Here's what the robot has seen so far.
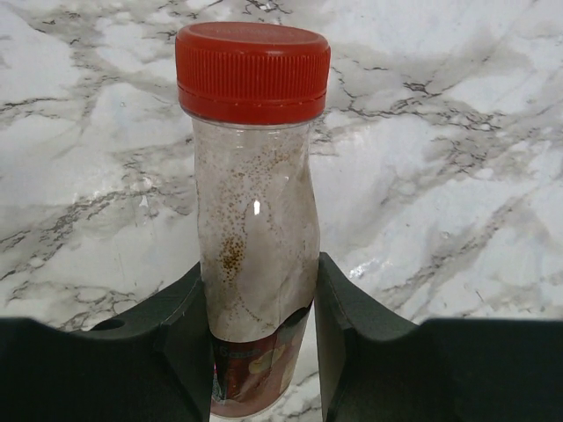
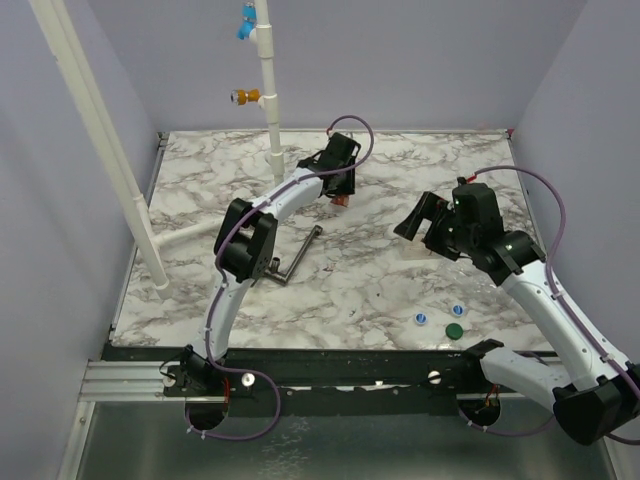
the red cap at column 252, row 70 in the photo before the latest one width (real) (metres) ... 0.04
